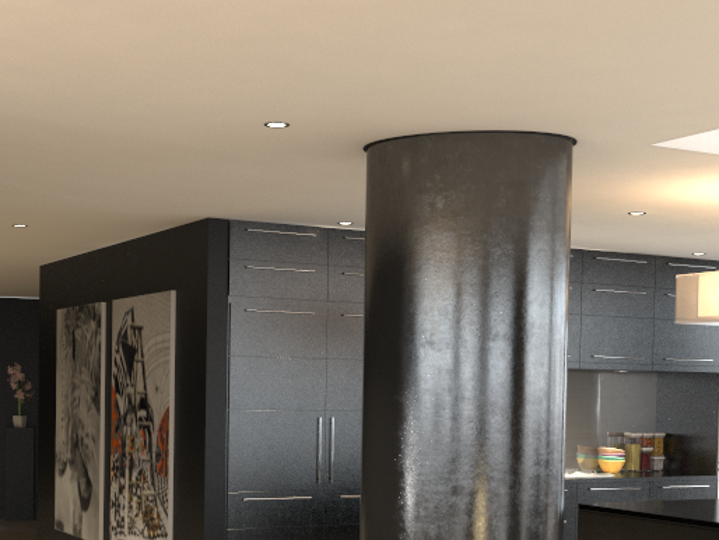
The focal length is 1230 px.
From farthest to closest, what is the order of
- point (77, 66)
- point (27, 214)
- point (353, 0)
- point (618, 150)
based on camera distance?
point (27, 214), point (618, 150), point (77, 66), point (353, 0)

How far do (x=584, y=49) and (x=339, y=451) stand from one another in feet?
15.1

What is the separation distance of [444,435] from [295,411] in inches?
117

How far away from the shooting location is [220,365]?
7775mm

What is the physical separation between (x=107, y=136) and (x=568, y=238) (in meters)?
2.02

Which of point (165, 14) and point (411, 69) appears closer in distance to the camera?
point (165, 14)

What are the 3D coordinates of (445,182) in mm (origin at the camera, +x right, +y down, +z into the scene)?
(352, -354, 5246)

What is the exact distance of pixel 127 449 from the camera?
345 inches

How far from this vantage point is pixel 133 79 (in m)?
4.39

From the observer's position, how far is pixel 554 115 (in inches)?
195

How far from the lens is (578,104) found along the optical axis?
4.76 m

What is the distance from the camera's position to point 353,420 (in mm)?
8220

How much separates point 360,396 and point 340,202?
5.39 ft

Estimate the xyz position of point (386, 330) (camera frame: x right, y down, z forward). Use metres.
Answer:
(0.12, 0.26, 5.32)

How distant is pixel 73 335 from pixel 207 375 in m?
2.64

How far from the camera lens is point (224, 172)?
6242 mm

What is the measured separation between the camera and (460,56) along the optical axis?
4109mm

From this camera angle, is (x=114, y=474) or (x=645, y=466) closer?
(x=114, y=474)

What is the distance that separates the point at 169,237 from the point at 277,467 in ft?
5.69

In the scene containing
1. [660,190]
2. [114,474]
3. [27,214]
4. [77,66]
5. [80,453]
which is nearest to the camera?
[77,66]

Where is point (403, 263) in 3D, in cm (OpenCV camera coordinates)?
(18, -2, 529)

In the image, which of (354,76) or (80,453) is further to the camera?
(80,453)

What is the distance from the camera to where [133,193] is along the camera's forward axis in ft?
22.7
